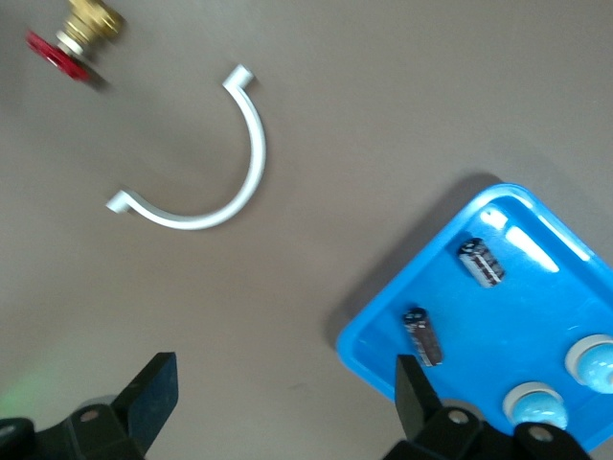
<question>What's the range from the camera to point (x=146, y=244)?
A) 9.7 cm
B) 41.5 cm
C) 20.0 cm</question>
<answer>B)</answer>
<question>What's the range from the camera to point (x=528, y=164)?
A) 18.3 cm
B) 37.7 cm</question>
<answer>B)</answer>
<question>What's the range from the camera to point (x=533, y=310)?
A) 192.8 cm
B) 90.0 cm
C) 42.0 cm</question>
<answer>C)</answer>
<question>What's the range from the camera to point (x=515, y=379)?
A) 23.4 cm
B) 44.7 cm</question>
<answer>B)</answer>
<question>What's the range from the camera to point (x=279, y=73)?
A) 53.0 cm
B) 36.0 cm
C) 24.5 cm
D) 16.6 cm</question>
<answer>B)</answer>
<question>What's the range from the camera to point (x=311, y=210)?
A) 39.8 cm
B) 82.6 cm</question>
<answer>A)</answer>
